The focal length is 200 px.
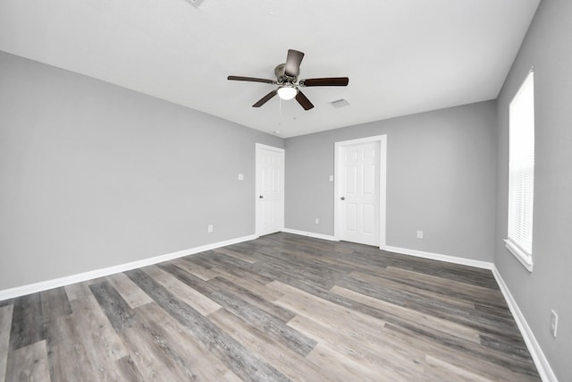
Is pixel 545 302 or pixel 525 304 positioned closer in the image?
pixel 545 302

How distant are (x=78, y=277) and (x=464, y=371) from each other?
12.4ft

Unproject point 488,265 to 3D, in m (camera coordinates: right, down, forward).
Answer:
(2.93, 1.07, 2.96)

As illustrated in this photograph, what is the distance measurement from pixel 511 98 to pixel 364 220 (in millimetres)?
2704

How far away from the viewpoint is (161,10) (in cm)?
156

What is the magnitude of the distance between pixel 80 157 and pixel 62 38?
1244 millimetres

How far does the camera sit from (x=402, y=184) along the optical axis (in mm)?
3672

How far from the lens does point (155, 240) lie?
3.10m

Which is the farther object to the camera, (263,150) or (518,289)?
(263,150)

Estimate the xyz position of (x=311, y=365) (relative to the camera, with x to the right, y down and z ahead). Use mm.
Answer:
(165, 1131, 1326)

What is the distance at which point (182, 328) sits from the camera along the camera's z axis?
5.46ft

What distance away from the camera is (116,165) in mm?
2727

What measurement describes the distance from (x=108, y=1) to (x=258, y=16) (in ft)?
3.56

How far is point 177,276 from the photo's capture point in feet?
8.59

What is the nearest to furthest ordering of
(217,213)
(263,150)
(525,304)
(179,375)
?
(179,375)
(525,304)
(217,213)
(263,150)

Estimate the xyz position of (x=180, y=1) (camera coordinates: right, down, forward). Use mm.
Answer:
(-760, -1371, 1479)

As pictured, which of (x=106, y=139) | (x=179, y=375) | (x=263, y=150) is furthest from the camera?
(x=263, y=150)

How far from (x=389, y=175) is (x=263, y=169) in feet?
8.78

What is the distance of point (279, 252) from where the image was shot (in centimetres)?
364

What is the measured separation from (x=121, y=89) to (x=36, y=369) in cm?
296

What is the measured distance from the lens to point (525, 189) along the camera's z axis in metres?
1.86

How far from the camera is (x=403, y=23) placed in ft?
5.39

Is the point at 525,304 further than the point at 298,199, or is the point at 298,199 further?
the point at 298,199
